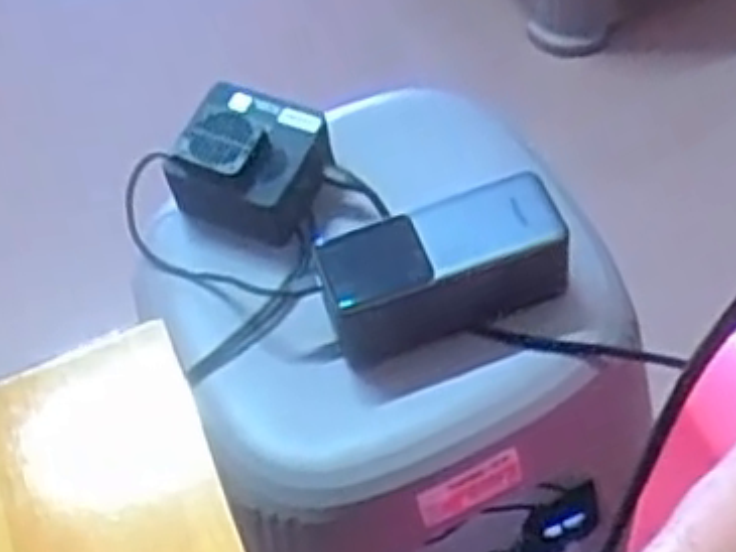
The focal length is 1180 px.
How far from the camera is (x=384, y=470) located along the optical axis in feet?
2.033

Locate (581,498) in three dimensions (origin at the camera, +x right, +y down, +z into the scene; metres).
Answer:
(0.146, 0.152, 0.811)

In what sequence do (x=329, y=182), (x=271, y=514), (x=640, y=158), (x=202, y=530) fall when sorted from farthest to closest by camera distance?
(x=640, y=158), (x=329, y=182), (x=271, y=514), (x=202, y=530)

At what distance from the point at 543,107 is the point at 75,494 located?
0.725 meters

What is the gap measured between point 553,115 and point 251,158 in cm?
43.3

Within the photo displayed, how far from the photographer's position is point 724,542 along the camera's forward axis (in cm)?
28.4

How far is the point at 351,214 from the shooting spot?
68.2cm

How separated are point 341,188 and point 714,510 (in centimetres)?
44.0

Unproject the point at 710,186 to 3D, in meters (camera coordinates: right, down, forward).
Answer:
(0.316, -0.083, 1.115)

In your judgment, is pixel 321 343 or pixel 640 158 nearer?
pixel 321 343

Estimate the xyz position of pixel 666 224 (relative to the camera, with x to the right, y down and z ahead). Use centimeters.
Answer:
(27.4, -4.7, 110.5)

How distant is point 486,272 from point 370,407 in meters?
0.097

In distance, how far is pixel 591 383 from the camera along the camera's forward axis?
63.6 cm

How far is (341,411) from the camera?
2.098 feet

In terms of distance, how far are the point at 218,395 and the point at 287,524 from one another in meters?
0.086

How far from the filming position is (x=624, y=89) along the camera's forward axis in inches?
42.13

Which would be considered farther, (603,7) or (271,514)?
(603,7)

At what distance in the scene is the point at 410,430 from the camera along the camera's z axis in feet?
2.064

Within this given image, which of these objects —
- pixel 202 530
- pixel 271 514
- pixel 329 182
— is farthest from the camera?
pixel 329 182

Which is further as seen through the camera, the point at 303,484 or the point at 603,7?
the point at 603,7

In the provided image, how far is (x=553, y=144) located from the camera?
3.404 feet

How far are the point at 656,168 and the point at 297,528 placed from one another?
1.960 ft

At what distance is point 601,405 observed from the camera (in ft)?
2.133
